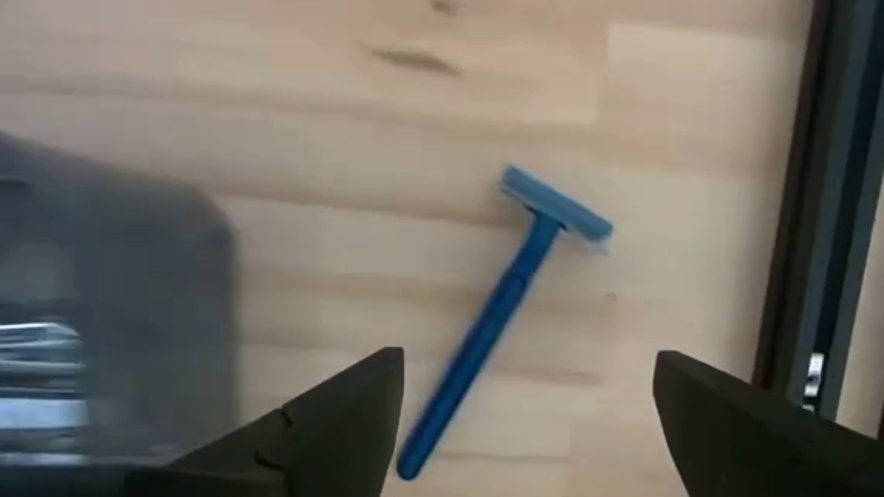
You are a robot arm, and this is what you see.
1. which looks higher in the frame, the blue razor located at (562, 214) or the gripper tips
the blue razor located at (562, 214)
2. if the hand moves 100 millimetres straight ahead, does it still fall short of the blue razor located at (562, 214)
no
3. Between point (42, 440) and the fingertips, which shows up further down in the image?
point (42, 440)
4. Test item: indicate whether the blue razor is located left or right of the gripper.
right
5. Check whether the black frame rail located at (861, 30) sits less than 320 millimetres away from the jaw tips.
yes
